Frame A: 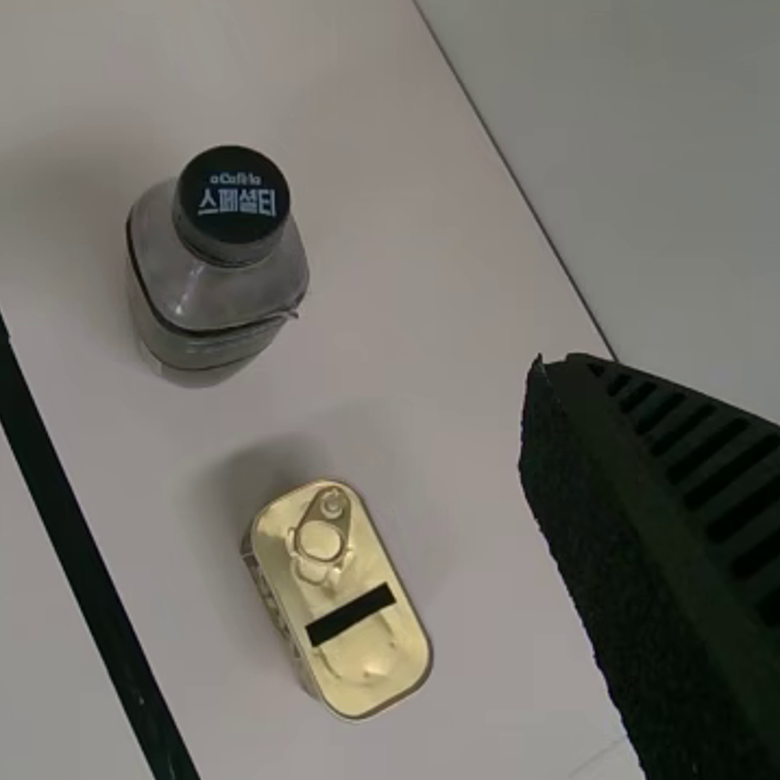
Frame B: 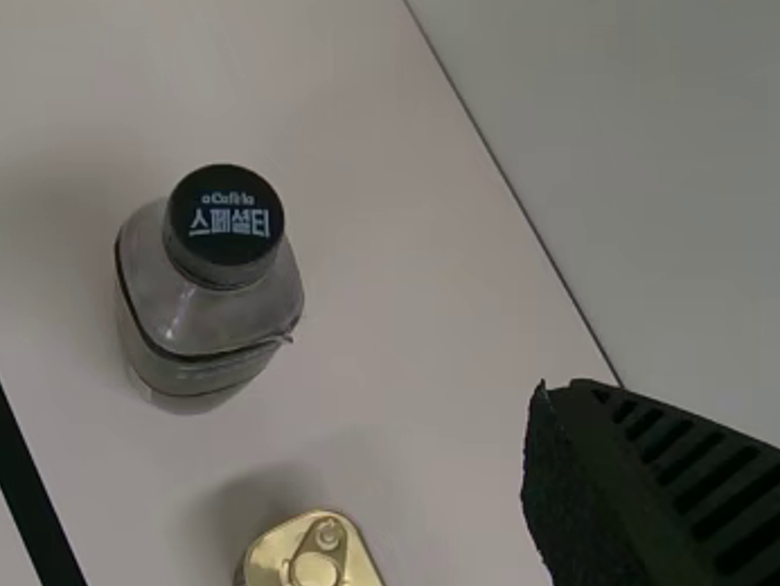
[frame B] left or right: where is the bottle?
Left
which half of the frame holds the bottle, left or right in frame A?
Left
